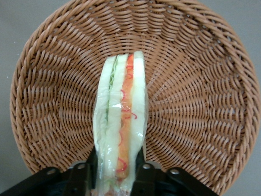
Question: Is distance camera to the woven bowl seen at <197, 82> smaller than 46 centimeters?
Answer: yep

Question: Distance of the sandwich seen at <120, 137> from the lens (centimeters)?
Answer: 13.7 centimeters

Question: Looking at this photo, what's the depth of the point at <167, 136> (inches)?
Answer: 9.3 inches

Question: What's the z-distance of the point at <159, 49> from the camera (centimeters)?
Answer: 22.0 centimeters

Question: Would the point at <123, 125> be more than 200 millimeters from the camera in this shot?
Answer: nope

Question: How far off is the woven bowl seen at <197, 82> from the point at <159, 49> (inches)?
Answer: 2.6 inches

